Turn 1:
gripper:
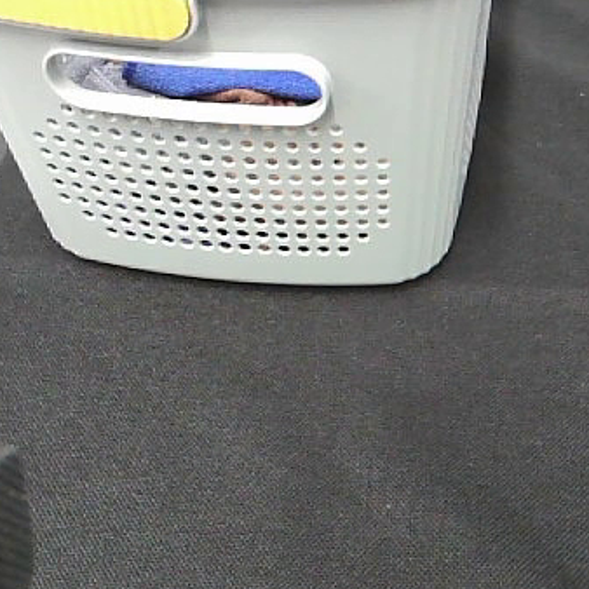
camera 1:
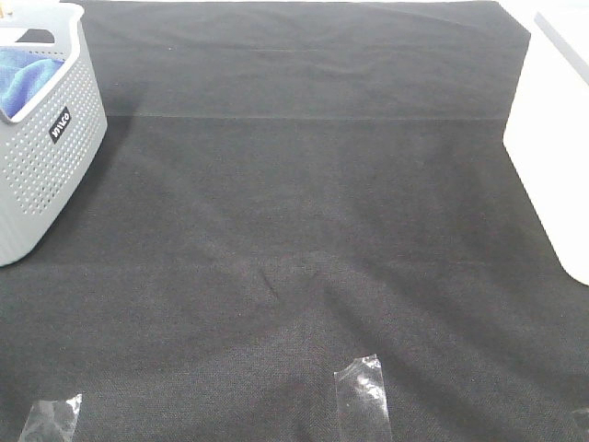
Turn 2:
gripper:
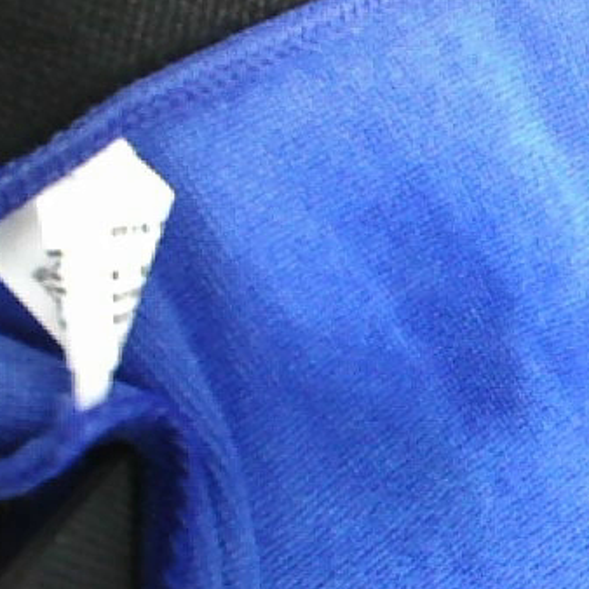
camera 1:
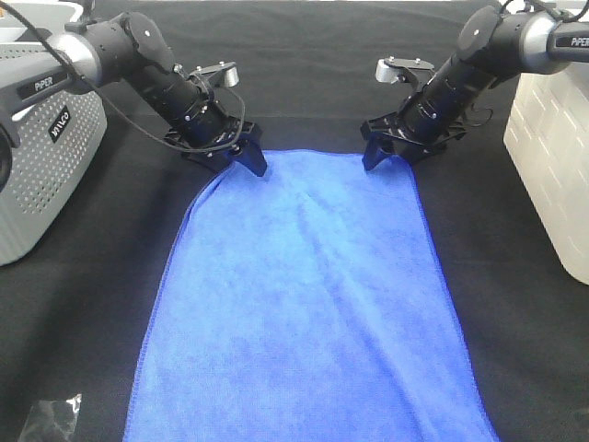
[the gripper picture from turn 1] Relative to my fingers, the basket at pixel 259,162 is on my left.
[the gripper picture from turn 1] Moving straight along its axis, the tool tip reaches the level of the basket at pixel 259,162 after 0.28 m.
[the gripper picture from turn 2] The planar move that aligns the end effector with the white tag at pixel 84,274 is 0.04 m left and 0.03 m up.
